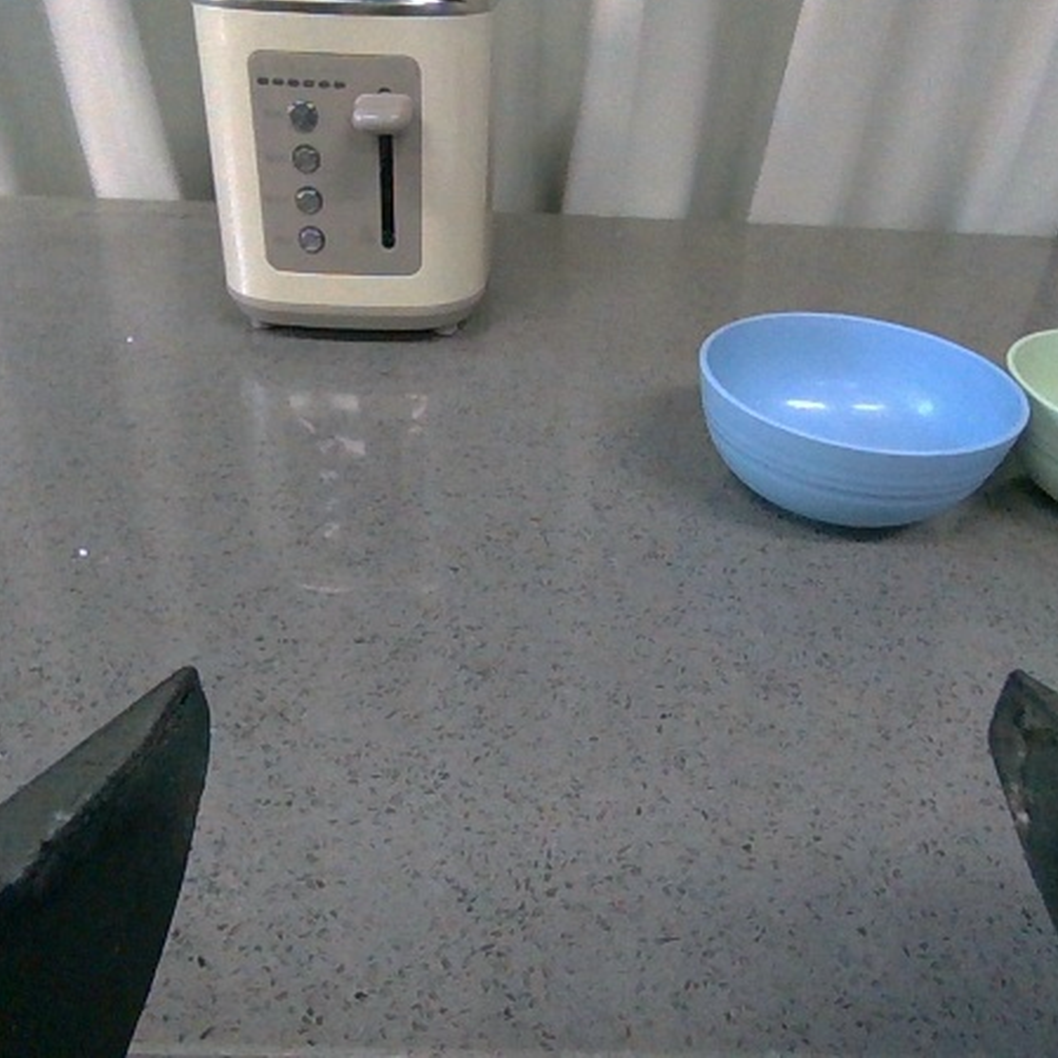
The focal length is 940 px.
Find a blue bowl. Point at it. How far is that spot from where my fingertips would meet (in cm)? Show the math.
Where the fingertips would meet: pixel (586, 704), depth ≈ 10.2 cm
Blue bowl: pixel (863, 418), depth ≈ 44.6 cm
Forward = object depth - fingertip depth = 44.6 - 10.2 = 34.4 cm
Right of the fingertips ≈ 16.2 cm
Down from the fingertips ≈ -6.3 cm
Total distance = √(forward² + right² + down²) = √(34.4² + 16.2² + (-6.3)²) = 38.5 cm
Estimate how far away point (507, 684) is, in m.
0.31
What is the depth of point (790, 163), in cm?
76.9
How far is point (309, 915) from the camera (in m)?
0.24
